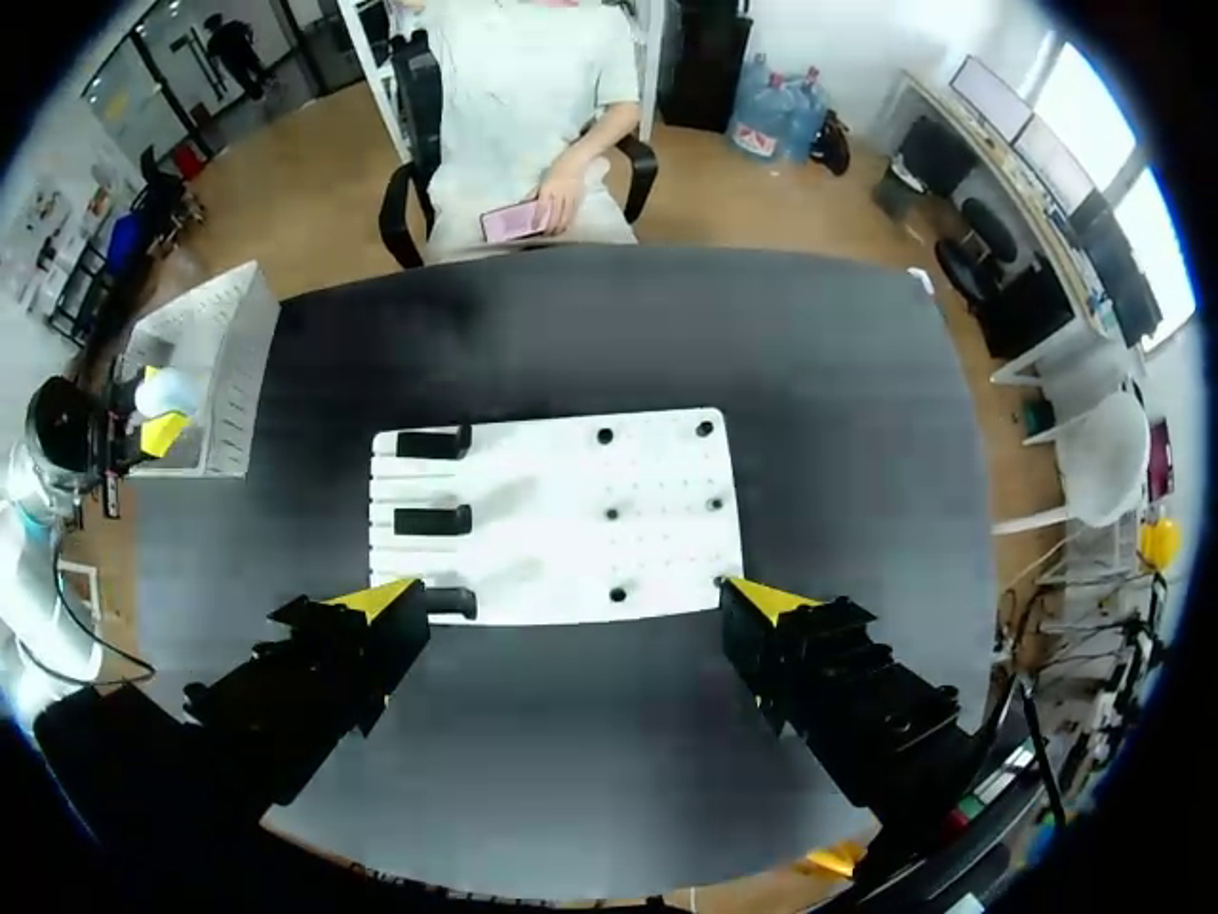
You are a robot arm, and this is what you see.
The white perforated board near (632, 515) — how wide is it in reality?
Around 155 millimetres.
